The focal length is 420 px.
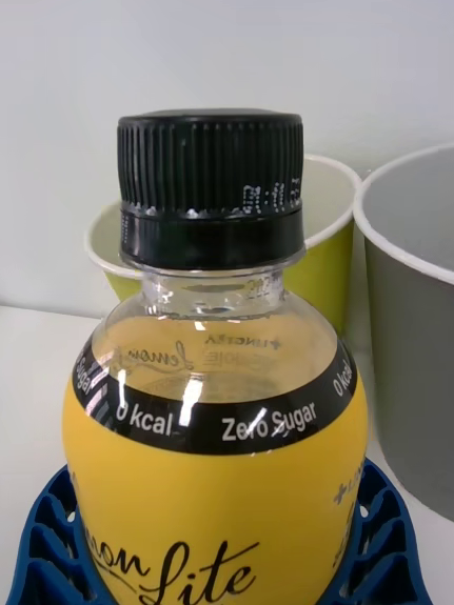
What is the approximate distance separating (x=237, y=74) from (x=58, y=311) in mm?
476

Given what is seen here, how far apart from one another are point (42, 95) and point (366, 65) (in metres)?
0.317

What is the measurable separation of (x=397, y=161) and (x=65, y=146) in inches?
13.58

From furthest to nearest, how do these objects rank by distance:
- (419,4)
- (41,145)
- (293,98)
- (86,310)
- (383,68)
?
(86,310) → (41,145) → (293,98) → (383,68) → (419,4)

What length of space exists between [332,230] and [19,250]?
51.9cm

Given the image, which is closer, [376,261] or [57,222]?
[376,261]

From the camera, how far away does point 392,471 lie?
1.159 ft

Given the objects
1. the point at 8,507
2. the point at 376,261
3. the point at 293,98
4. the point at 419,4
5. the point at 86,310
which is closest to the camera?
the point at 376,261

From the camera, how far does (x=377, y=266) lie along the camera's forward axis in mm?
239

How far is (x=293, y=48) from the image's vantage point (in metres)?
0.317

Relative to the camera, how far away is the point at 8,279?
0.663 m

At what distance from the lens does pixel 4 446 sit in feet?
1.503

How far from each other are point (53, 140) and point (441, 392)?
1.469 ft

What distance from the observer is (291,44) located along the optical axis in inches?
12.45

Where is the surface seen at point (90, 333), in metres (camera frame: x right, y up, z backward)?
(-0.203, -0.045, -0.607)

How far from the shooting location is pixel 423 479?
0.308 metres

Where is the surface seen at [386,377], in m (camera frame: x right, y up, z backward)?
(0.111, -0.052, -0.291)

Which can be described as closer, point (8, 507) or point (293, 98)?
point (293, 98)

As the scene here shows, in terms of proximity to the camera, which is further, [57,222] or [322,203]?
[57,222]

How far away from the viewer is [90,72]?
38.8cm

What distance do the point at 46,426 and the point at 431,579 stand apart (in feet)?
1.312

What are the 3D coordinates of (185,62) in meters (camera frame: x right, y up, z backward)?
(-0.035, 0.205, -0.352)

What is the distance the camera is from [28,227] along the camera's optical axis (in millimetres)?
563
